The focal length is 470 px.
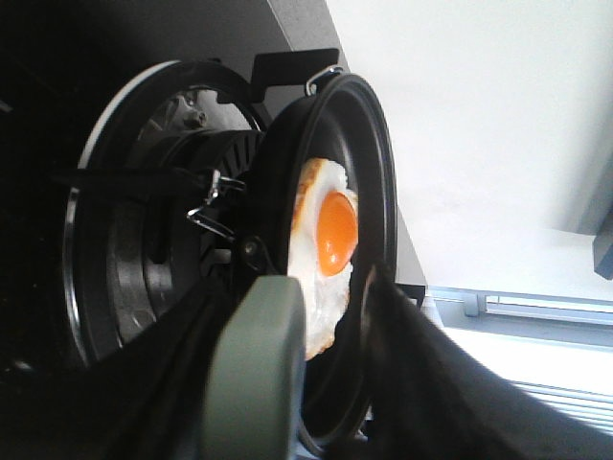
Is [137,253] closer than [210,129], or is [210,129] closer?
[137,253]

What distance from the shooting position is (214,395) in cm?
7.9

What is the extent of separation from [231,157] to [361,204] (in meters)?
0.096

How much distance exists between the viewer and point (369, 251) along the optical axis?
291 mm

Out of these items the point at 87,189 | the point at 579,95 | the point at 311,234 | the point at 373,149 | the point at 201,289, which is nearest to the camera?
the point at 201,289

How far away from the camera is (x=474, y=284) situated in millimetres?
1090

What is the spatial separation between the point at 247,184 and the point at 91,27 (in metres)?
0.091

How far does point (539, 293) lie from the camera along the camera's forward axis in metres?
1.072

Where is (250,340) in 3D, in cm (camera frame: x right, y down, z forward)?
(-1.0, 2.4, 8.4)

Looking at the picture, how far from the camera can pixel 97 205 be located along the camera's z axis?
0.175 meters

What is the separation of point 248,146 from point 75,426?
0.186m

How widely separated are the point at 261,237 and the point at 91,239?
65 millimetres

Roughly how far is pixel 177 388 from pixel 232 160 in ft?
0.506

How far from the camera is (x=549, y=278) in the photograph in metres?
0.972

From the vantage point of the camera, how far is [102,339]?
0.585ft

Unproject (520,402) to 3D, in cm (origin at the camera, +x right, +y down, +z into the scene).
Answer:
(3.1, 2.8, 6.9)

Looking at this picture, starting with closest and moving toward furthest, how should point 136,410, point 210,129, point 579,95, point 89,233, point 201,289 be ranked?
point 136,410
point 201,289
point 89,233
point 210,129
point 579,95

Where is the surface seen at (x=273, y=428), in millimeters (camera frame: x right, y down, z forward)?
(-5, 36, 77)

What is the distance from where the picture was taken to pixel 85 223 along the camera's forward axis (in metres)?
0.172

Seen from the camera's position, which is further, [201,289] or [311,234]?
[311,234]

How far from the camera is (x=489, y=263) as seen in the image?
3.098 feet

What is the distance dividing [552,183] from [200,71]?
555 mm

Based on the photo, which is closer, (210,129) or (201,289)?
(201,289)
